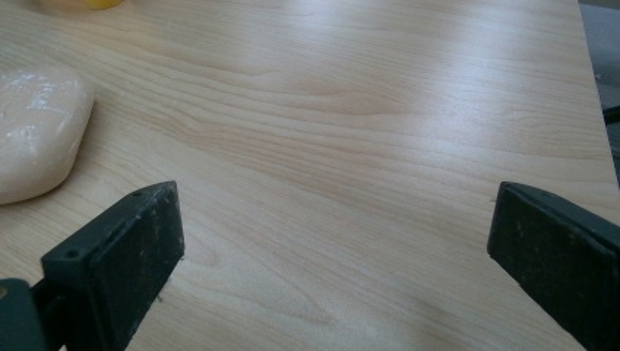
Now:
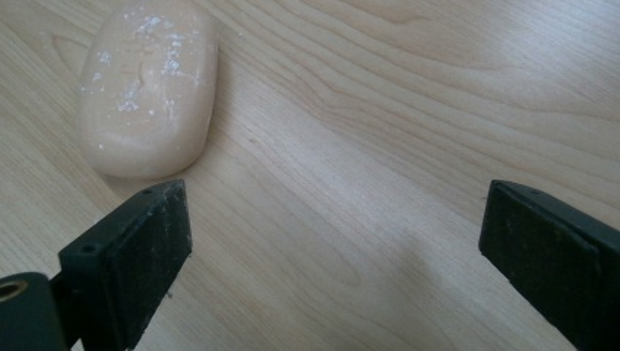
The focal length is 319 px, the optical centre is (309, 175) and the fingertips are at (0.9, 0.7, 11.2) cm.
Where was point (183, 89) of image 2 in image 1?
[47, 118]
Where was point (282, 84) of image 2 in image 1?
[155, 122]
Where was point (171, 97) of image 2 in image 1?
[33, 123]
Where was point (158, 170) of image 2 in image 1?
[13, 189]
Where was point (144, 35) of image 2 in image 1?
[17, 86]
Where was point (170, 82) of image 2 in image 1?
[34, 113]
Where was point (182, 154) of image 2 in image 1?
[39, 168]
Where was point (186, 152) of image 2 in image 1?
[45, 168]
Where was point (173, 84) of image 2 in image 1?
[37, 114]
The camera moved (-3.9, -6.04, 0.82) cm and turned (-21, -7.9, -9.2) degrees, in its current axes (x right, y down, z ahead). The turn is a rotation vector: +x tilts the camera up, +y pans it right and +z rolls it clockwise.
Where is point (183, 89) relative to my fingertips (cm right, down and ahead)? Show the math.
In image 1: (47, 118)
Lens distortion: small
Corrected for the turn = (47, 118) rotated by (21, 7.9, 9.2) degrees = (101, -47)
Shift in y = -47 - 89 = -136 px
Pixels from centre = -47 - 175 = -222 px
Depth = (focal length * move down - pixels from centre * move ahead) / shift = (319 * (-6.04) - (-222) * 0.82) / (-136) = (-1926.76 - (-182.04)) / (-136) = -1744.72 / (-136) = 12.8 cm
Right of the camera = (x - centre x) * depth / focal length = (183 - 309) * 12.8 / 319 = -5.1 cm
Down from the camera = (y - centre y) * depth / focal length = (89 - 175) * 12.8 / 319 = -3.5 cm
Offset = (right, down, depth) - fingertips = (-5.1, -3.5, 12.8) - (0.9, 0.7, 11.2) = (-6.0, -4.2, 1.6) cm
Between the fingers? no
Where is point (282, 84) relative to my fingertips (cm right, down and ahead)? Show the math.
In image 1: (155, 122)
Lens distortion: small
Corrected for the turn = (155, 122) rotated by (21, 7.9, 9.2) degrees = (209, -29)
Shift in y = -29 - 84 = -113 px
Pixels from centre = -29 - 175 = -204 px
Depth = (focal length * move down - pixels from centre * move ahead) / shift = (319 * (-6.04) - (-204) * 0.82) / (-113) = (-1926.76 - (-167.28)) / (-113) = -1759.48 / (-113) = 15.6 cm
Right of the camera = (x - centre x) * depth / focal length = (282 - 309) * 15.6 / 319 = -1.3 cm
Down from the camera = (y - centre y) * depth / focal length = (84 - 175) * 15.6 / 319 = -4.5 cm
Offset = (right, down, depth) - fingertips = (-1.3, -4.5, 15.6) - (0.9, 0.7, 11.2) = (-2.2, -5.2, 4.4) cm
Between the fingers? no
